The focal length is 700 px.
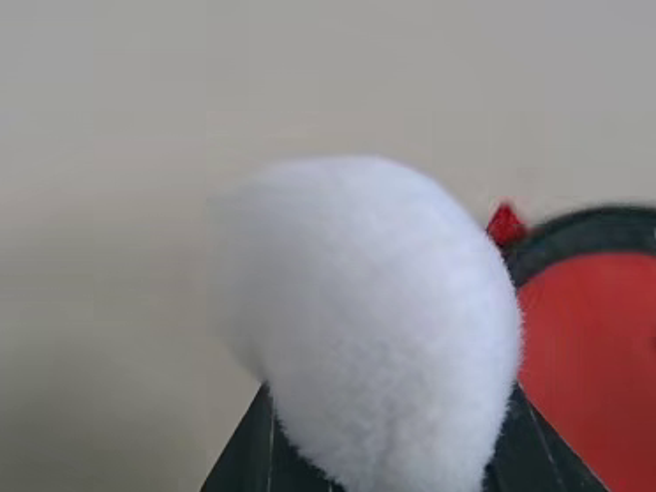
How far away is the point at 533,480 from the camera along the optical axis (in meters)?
0.061

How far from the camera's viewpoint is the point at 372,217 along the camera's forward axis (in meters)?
0.067

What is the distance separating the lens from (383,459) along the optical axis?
60 millimetres

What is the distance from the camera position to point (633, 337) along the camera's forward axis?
195 millimetres

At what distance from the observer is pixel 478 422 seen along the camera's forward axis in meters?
0.062

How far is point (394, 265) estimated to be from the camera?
0.064m

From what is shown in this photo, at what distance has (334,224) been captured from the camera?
6.7cm

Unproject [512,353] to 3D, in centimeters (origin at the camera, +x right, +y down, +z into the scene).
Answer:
(1.8, 1.1, 6.7)

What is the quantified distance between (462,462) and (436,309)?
0.045 ft

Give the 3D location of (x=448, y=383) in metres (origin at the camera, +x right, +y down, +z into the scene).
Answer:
(0.011, 0.012, 0.061)

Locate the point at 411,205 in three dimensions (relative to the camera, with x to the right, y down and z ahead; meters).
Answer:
(0.008, -0.004, 0.068)

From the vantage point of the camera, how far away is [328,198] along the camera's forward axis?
6.9cm

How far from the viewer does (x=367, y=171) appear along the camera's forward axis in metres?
0.072

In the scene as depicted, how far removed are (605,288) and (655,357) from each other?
0.024 meters
